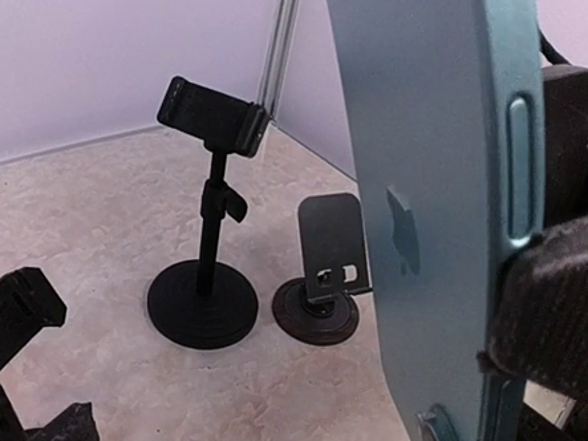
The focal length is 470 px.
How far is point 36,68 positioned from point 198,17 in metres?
0.277

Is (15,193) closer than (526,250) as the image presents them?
No

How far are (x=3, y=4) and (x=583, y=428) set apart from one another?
84.3 cm

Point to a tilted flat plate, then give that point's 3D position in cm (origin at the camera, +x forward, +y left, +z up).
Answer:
(321,279), at (43.9, -2.6, -5.5)

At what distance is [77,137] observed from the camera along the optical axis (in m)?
0.687

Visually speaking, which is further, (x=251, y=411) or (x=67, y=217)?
(x=67, y=217)

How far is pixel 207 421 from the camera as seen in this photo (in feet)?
1.200

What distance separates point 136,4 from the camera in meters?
0.622

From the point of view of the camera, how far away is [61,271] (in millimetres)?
458

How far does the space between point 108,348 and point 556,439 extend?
0.404 m

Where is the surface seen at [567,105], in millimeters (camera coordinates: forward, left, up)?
(114, -77, 31)

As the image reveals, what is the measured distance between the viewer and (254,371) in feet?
1.375

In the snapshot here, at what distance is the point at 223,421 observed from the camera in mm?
370

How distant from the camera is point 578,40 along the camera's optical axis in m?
0.489

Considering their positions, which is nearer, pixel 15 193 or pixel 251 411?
pixel 251 411

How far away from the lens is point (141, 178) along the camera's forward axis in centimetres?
62.6

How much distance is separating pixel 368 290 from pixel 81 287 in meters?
0.292

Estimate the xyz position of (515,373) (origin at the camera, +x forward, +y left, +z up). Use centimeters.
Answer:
(5.4, -2.8, -2.0)
